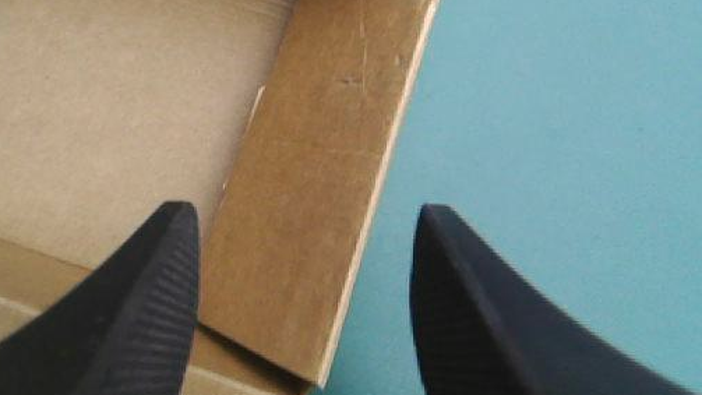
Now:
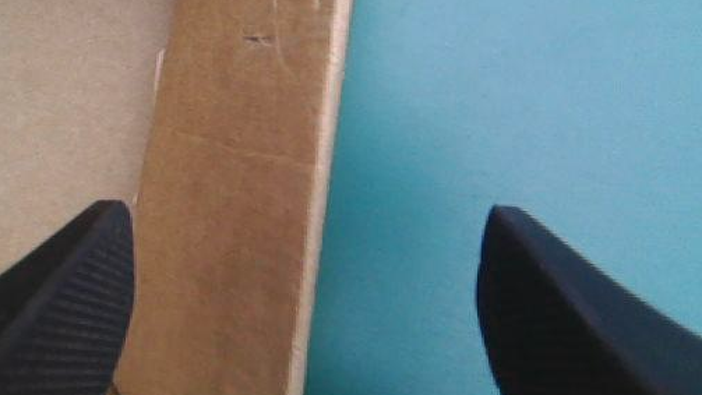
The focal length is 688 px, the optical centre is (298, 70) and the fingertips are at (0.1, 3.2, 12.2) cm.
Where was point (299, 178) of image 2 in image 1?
[371, 162]
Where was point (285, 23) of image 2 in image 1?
[372, 72]
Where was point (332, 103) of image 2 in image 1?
[399, 121]
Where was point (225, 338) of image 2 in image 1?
[298, 263]
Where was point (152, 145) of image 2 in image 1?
[245, 149]
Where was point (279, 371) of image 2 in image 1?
[340, 277]
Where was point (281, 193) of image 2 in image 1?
[355, 172]
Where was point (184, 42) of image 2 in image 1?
[284, 81]
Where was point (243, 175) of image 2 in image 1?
[325, 163]
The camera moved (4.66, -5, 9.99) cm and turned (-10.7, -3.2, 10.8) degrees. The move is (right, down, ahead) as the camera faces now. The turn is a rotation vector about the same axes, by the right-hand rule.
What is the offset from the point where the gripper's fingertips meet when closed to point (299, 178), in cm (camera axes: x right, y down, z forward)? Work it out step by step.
In image 1: (371, 162)
Lens distortion: small
With the camera's turn undone = (371, 162) rotated by (10.7, 3.2, -10.8) degrees = (413, 15)
Disparity in y = 15 - 178 = -163 px
Pixels from centre = 15 - 70 = -55 px
Depth = (focal length × move down - pixels from centre × move ahead) / disparity = (688 × (-5) - (-55) × 9.99) / (-163) = (-3440 - (-549.45)) / (-163) = -2890.55 / (-163) = 17.7 cm
Right of the camera = (x - centre x) × depth / focal length = (299 - 298) × 17.7 / 688 = 0.0 cm
Down from the camera = (y - centre y) × depth / focal length = (178 - 70) × 17.7 / 688 = 2.8 cm
Offset = (right, down, depth) - fingertips = (0.0, 2.8, 17.7) - (0.1, 3.2, 12.2) = (-0.1, -0.4, 5.5) cm
Would the fingertips close on that exact spot? no
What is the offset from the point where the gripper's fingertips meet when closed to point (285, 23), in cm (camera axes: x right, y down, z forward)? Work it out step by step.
In image 1: (372, 72)
Lens distortion: small
With the camera's turn undone = (372, 72) rotated by (10.7, 3.2, -10.8) degrees = (400, -76)
Disparity in x = 400 - 285 = 115 px
Pixels from centre = 400 - 298 = 102 px
Depth = (focal length × move right - pixels from centre × move ahead) / disparity = (688 × 4.66 - 102 × 9.99) / 115 = (3206.08 - 1018.98) / 115 = 2187.1 / 115 = 19.0 cm
Right of the camera = (x - centre x) × depth / focal length = (285 - 298) × 19.0 / 688 = -0.4 cm
Down from the camera = (y - centre y) × depth / focal length = (23 - 70) × 19.0 / 688 = -1.3 cm
Offset = (right, down, depth) - fingertips = (-0.4, -1.3, 19.0) - (0.1, 3.2, 12.2) = (-0.5, -4.5, 6.8) cm
Would the fingertips close on that exact spot? no
